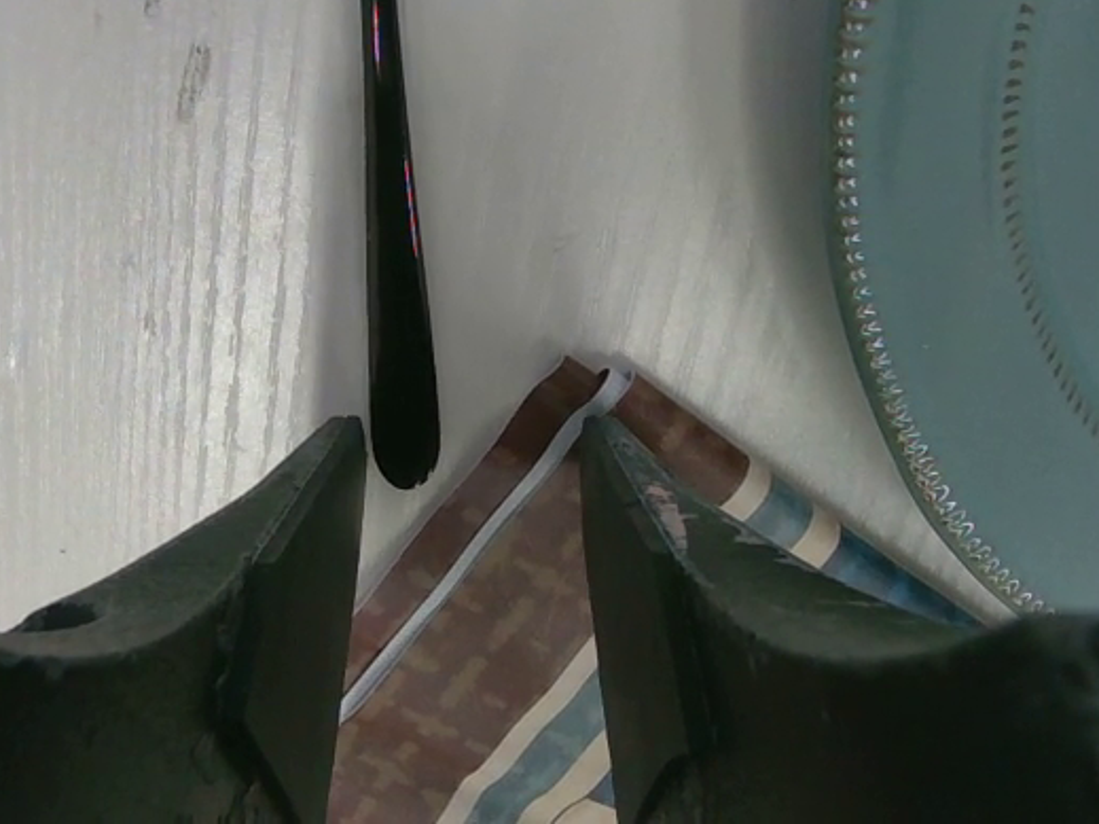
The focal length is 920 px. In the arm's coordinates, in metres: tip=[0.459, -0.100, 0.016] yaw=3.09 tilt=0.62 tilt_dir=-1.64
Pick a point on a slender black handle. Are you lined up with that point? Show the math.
Slender black handle: at (392, 231)
Going straight down, the gripper lands at: (470, 426)
Gap right in the picture ≈ -0.012 m
Gap up in the picture ≈ 0.033 m
Picture right, in the arm's axes = (cos(yaw), sin(yaw)) = (cos(3.09), sin(3.09)) = (-0.999, 0.052)
Picture up, in the arm's axes = (-sin(yaw), cos(yaw)) = (-0.052, -0.999)
Move = gap right * picture right + gap up * picture up = -0.012 * (-0.999, 0.052) + 0.033 * (-0.052, -0.999) = (0.010, -0.034) m
Target = tip + move = (0.459, -0.100) + (0.010, -0.034) = (0.469, -0.134) m
Distance to move = sqrt(0.010^2 + (-0.034)^2) = 0.035 m
Lined up (within 0.02 m)? 0.035 >= 0.02, so no
